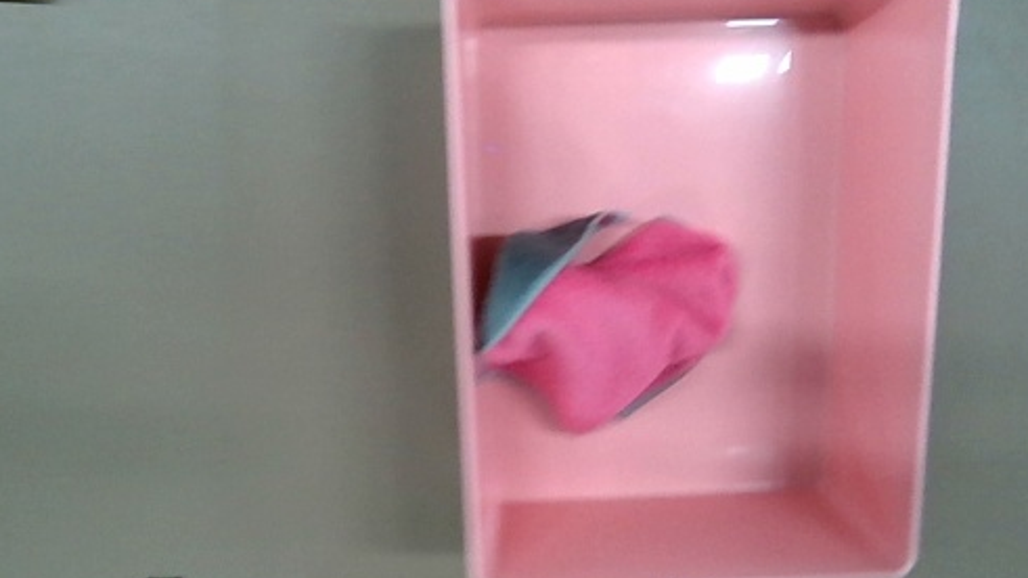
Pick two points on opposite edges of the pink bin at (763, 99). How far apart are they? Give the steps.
Physical span ≈ 24.6 cm
Opposite edges: (453, 286), (936, 268)
Span in the image = √((936 - 453)² + (286 - 268)²) = 483 px
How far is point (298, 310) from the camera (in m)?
0.503
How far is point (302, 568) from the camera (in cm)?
53.5
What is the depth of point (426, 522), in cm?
53.0
